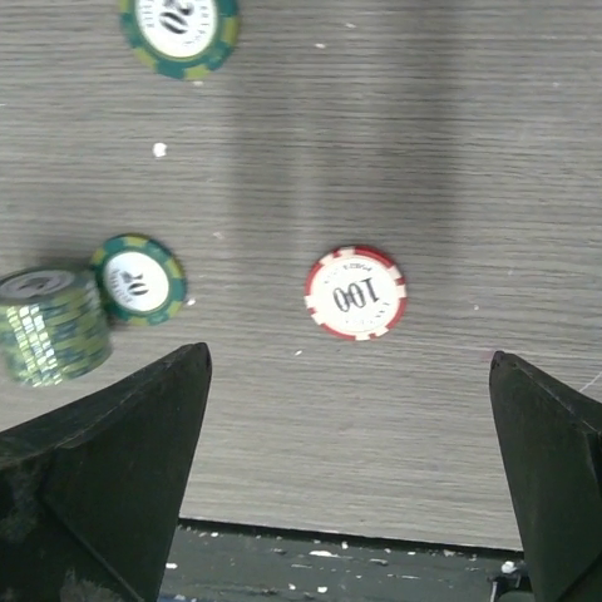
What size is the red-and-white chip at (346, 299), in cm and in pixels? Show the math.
True size ≈ 4.0 cm
Opposite edges: (314, 320), (397, 267)
Size in the image = √((397 − 314)² + (320 − 267)²) = 98 px
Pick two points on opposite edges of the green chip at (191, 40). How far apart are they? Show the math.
True size ≈ 3.8 cm
Opposite edges: (128, 40), (236, 40)
Size in the image = 236 − 128 = 108 px
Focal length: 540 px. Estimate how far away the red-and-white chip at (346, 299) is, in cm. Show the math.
Depth = focal length × true size / size in the image = 540 × 4.0 / 98 = 22.0 cm
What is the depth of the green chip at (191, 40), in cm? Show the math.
Depth = focal length × true size / size in the image = 540 × 3.8 / 108 = 19.0 cm
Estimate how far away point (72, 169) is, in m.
0.207
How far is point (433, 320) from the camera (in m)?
0.220
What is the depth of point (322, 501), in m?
0.270
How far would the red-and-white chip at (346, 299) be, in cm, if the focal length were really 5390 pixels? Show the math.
Depth = focal length × true size / size in the image = 5390 × 4.0 / 98 = 220.0 cm
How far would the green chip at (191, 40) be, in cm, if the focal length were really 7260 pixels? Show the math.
Depth = focal length × true size / size in the image = 7260 × 3.8 / 108 = 255.4 cm
